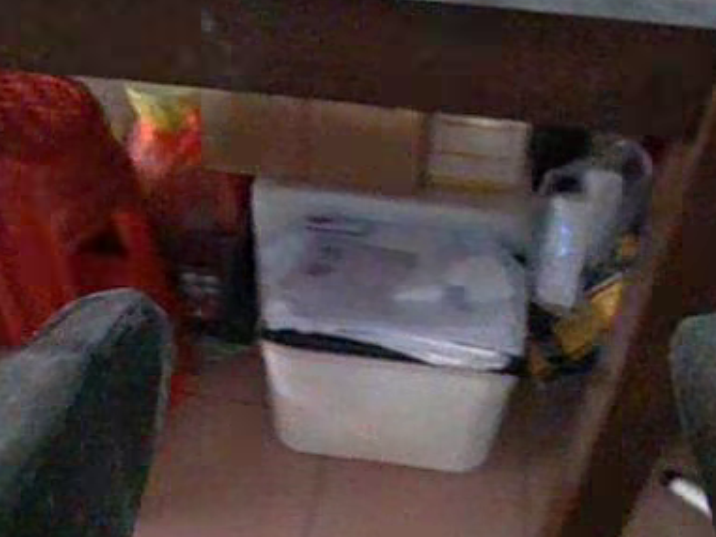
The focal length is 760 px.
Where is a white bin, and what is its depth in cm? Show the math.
Position in the image: (354, 408)
Opposite edges: (272, 395), (499, 426)
Size in pixels = sqrt((499 - 272)^2 + (426 - 395)^2) = 229 px
Actual size: about 29.2 cm
Depth = focal length * actual size / size in pixels = 760 * 29.2 / 229 = 96.9 cm
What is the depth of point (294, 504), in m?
0.983
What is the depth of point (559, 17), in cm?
44.3
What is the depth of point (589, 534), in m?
0.759
